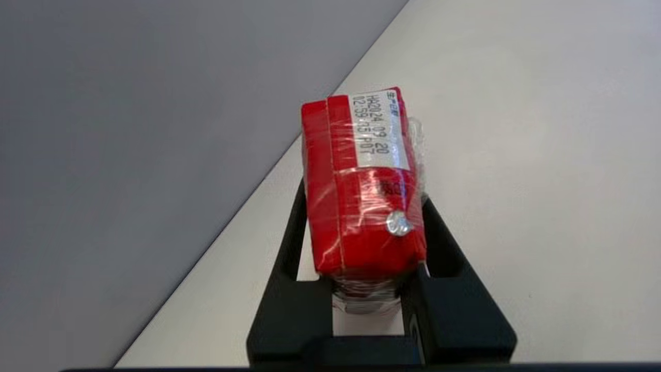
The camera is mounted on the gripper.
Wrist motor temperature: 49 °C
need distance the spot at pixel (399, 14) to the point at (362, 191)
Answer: about 20 centimeters
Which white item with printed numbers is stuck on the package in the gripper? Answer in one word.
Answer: Label
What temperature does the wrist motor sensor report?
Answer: 49 °C
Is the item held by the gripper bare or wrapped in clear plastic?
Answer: Wrapped in clear plastic
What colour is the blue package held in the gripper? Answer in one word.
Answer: Red
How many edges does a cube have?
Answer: 12 edges
